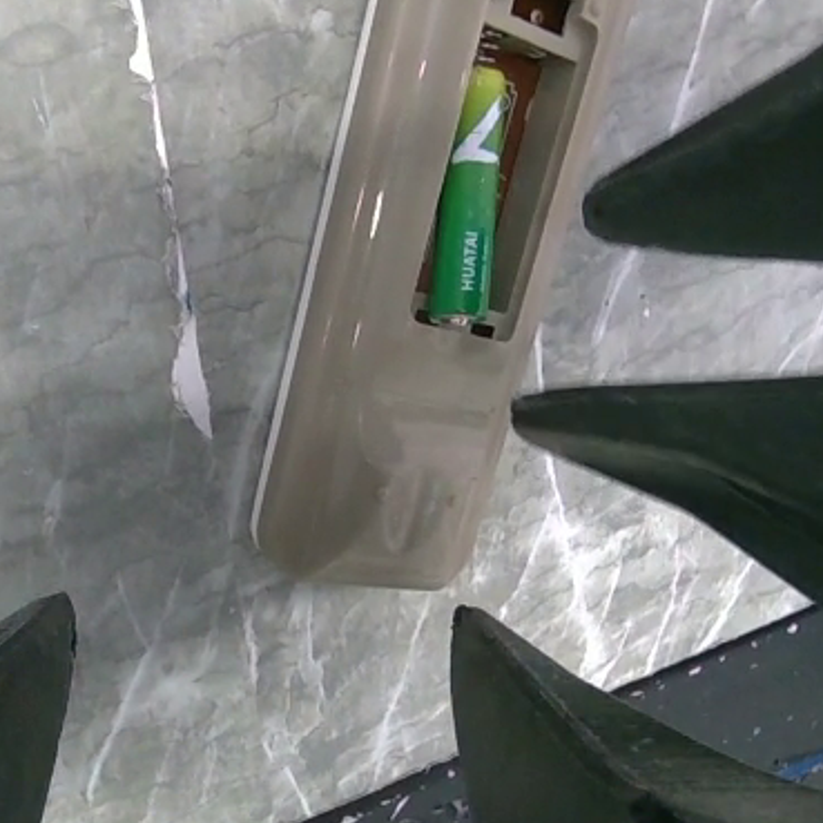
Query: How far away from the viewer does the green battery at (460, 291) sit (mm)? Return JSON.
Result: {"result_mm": 151}
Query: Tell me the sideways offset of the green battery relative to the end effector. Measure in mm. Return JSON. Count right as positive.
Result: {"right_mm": 34}
